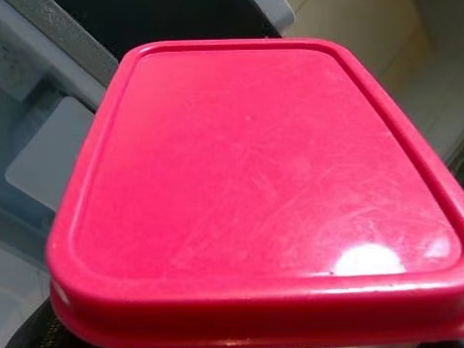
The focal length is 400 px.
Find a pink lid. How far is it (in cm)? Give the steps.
Pixel: (273, 187)
Endpoints: (64, 198), (460, 189)
Span in pixels = sqrt((460 - 64)**2 + (198 - 189)**2) = 396 px
True span ~ 5.9 cm
Distance = focal length * true span / span in pixels = 400 * 5.9 / 396 = 6.0 cm
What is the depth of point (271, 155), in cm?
6.5
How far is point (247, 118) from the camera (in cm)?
7.2
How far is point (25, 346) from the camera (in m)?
0.06
